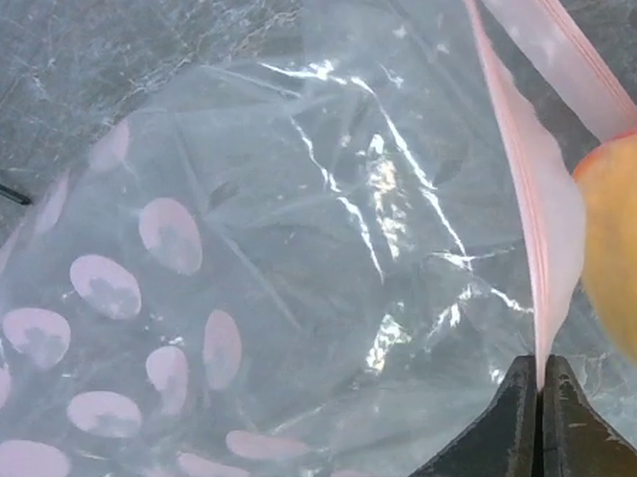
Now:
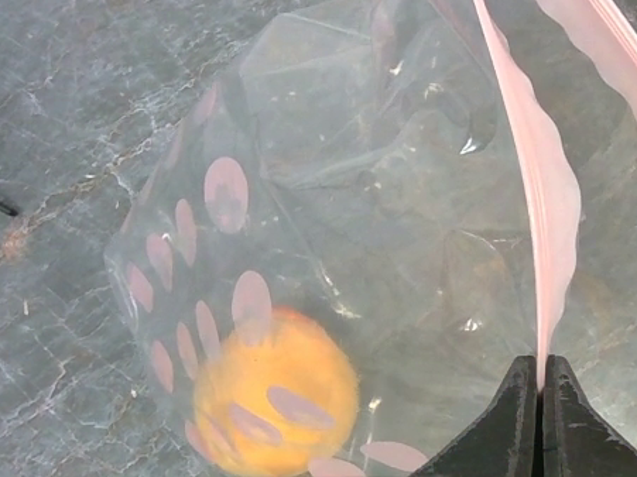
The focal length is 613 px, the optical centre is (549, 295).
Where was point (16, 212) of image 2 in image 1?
[29, 201]
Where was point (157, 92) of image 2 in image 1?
[156, 69]
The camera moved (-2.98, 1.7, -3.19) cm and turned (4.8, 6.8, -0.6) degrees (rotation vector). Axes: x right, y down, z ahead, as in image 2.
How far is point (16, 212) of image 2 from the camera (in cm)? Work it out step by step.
Match in image 1: (29, 201)
Lens distortion: too large to triangulate
Depth by eye ≈ 32.9 cm
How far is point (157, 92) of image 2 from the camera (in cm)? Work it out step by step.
Match in image 1: (156, 69)
Lens distortion: small
With the camera's turn undone = (156, 69) rotated by (-4.8, -6.8, 0.6) degrees = (60, 104)
Shift in x = 60 − 157 = -97 px
Pixels from centre = 60 − 549 = -489 px
Depth = (focal length × move right − pixels from centre × move ahead) ÷ shift = (613 × (-2.98) − (-489) × (-3.19)) ÷ (-97) = (-1826.74 − 1559.91) ÷ (-97) = -3386.65 ÷ (-97) = 34.9 cm
